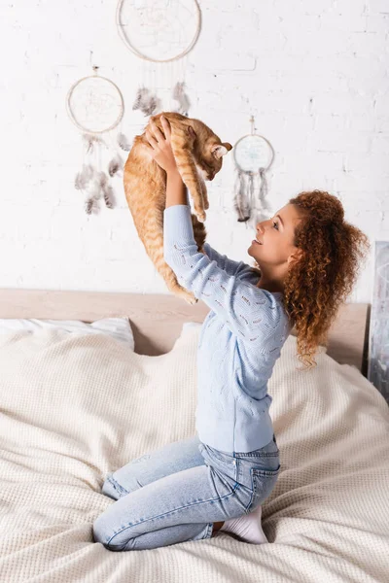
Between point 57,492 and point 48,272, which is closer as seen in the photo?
point 57,492

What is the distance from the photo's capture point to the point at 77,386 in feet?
7.07

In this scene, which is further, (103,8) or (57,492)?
(103,8)

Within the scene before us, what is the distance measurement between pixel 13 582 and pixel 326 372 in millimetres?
1288

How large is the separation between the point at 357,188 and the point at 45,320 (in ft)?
4.44

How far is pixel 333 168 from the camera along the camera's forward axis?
2627 mm

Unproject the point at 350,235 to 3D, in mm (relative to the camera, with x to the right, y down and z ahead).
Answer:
(356, -127, 1534)

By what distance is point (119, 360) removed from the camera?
2.30 m

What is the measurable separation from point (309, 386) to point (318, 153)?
96 centimetres

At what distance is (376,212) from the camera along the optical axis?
2639mm

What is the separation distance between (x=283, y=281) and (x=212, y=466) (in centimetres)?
45

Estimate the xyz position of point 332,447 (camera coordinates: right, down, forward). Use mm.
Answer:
(409, 464, 2002)

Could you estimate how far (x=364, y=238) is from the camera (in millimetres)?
1721

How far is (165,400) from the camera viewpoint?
2162 mm

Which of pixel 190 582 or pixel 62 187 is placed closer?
pixel 190 582

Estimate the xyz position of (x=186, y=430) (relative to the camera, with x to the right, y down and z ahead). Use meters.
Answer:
(-0.03, 0.43, 2.06)

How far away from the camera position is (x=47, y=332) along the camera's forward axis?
240 cm

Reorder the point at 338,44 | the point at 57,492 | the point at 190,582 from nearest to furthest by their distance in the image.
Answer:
the point at 190,582
the point at 57,492
the point at 338,44

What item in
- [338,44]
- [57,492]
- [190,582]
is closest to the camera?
[190,582]

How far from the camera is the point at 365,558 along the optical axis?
1473mm

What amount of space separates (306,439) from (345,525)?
43 centimetres

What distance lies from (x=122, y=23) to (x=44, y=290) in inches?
43.0

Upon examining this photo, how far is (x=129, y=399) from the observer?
2.18 metres
